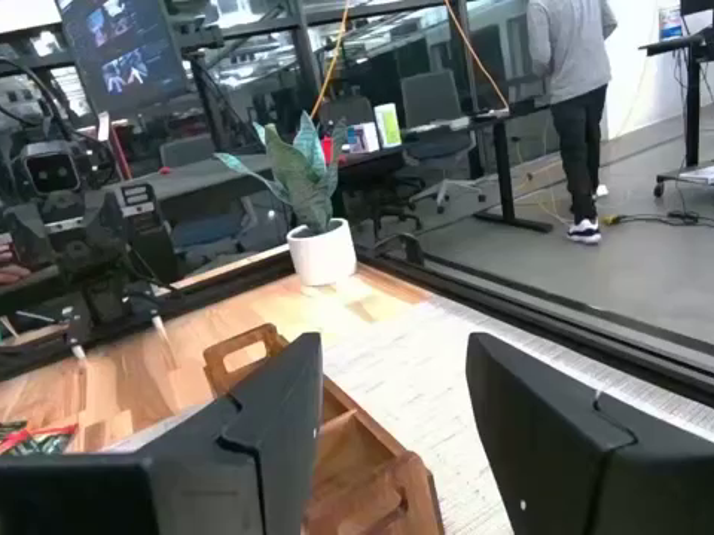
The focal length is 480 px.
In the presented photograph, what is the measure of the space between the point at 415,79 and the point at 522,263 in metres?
1.27

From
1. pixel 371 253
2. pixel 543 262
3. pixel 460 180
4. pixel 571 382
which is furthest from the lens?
pixel 460 180

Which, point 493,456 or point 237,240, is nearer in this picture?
point 493,456

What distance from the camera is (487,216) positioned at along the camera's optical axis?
3.50 metres

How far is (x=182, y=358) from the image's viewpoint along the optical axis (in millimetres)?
582

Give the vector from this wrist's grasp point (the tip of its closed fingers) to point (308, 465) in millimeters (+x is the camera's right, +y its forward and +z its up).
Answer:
(-19, -20, -18)

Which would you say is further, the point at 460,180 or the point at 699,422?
the point at 460,180

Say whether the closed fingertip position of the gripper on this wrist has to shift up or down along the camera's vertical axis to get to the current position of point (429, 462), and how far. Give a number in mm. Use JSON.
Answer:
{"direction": "down", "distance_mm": 117}

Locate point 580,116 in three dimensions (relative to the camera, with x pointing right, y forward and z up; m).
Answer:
(1.177, 2.535, 0.794)

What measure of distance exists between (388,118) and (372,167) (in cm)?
39.4

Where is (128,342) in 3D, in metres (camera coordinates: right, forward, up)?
(-0.318, 0.670, -0.105)

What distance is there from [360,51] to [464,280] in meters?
3.49

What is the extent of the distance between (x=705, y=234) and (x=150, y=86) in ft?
8.98

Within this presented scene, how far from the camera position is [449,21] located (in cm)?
371.1

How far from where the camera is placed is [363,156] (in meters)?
2.55

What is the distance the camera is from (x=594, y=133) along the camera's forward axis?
2596 millimetres

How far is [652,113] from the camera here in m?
4.40

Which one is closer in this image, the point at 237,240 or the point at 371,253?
the point at 371,253

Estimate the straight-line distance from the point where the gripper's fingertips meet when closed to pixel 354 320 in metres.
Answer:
0.47

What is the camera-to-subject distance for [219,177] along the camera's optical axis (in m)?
1.11

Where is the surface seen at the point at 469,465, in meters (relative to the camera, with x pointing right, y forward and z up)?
(0.076, 0.325, -0.134)

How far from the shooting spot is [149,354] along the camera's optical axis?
2.022ft

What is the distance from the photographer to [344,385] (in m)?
0.45

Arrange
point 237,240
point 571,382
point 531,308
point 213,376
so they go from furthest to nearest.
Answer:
point 237,240, point 531,308, point 213,376, point 571,382

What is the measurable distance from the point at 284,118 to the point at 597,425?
12.532 feet

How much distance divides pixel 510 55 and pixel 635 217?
5.820 ft

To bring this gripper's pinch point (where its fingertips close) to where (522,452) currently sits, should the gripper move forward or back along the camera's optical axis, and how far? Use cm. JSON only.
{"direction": "back", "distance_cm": 3.0}
